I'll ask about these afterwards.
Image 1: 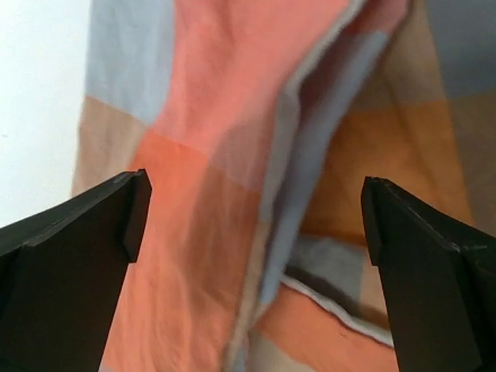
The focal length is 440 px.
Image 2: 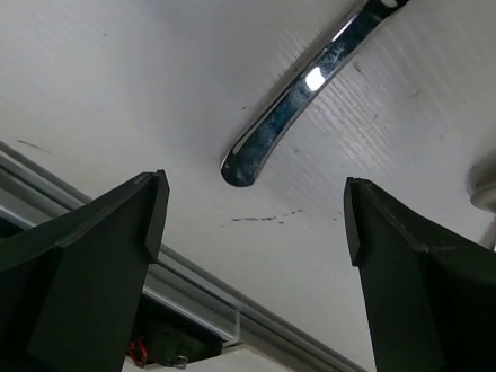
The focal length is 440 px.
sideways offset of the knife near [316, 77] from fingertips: 0.9 inches right
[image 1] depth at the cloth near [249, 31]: 7.3 inches
